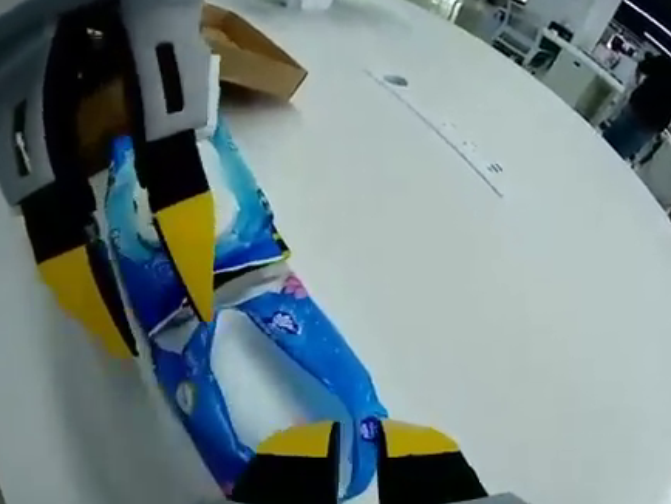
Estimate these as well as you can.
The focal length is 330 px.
How far is point (438,116) away from point (481,22) (centimeters)?
Approximately 494.2 centimetres

Pick the nearer of point (481,22) and point (472,119).
Point (472,119)

Depth difference? point (251,286) vs. point (195,279). Answer in centimeters.
Approximately 6.8 centimetres

